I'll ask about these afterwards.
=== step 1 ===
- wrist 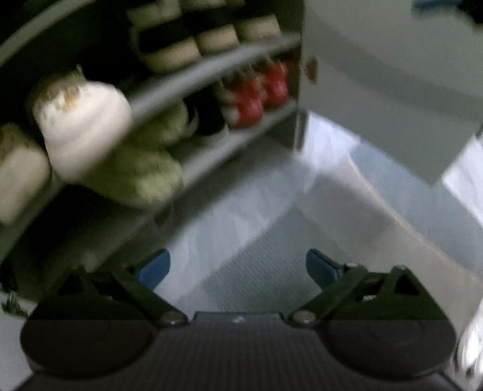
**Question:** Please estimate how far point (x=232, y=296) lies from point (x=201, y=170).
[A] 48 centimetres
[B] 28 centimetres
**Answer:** B

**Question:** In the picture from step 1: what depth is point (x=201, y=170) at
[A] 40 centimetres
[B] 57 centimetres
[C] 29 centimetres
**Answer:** A

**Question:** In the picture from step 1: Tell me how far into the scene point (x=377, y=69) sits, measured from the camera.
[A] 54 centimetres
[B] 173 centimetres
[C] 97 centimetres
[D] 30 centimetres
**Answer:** D

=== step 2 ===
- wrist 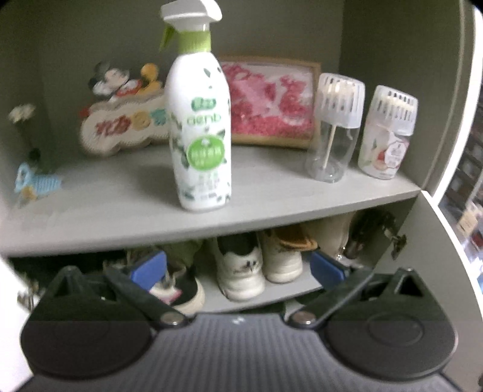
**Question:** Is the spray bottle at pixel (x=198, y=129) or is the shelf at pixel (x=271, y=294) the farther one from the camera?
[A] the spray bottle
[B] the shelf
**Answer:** B

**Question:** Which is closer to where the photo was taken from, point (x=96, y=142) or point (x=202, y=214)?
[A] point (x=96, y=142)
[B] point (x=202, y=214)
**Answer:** B

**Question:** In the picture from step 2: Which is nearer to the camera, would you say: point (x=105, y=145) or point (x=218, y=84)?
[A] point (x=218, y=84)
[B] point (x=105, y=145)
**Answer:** A

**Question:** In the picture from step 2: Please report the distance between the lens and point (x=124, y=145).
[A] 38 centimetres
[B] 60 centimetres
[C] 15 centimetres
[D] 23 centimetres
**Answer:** A

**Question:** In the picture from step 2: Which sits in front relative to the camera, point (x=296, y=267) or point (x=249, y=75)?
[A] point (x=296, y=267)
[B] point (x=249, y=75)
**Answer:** B

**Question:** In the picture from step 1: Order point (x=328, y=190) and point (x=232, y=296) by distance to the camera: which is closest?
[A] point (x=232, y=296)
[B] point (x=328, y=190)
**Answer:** A

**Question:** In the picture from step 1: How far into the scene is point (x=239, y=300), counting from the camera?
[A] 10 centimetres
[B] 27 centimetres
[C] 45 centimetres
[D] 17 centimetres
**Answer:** C

